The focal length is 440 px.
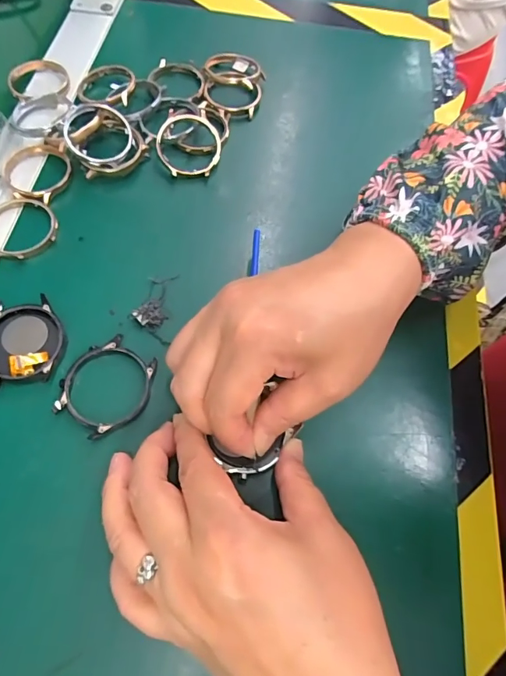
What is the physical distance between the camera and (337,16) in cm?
40.9

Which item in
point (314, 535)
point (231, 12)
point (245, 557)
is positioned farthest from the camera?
point (231, 12)

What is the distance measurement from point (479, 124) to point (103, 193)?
0.789 feet

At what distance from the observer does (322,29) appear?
0.406 m

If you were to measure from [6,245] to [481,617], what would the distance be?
335 mm

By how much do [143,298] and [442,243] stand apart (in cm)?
16.8

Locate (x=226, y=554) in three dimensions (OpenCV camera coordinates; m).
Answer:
(-0.010, 0.077, 0.157)

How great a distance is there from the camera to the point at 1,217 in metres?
0.277

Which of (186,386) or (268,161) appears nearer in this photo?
(186,386)

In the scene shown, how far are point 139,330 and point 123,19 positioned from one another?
32.4 cm

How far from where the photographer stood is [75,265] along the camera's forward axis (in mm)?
273

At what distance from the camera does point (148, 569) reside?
0.177 m

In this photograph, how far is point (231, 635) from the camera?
0.156 meters

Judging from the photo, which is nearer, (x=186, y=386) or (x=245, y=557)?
(x=245, y=557)

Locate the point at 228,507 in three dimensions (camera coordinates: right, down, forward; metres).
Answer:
(-0.010, 0.065, 0.169)

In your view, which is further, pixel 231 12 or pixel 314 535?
pixel 231 12

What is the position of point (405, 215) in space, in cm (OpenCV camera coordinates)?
(7.4, -6.0, 21.6)

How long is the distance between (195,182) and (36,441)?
19.9 cm

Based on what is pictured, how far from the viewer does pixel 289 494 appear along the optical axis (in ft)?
0.665

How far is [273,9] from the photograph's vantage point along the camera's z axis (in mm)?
403

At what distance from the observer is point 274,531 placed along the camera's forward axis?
0.556 feet

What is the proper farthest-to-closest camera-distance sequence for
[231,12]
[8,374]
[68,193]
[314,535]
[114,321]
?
[231,12] → [68,193] → [114,321] → [8,374] → [314,535]

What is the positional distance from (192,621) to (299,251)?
0.218m
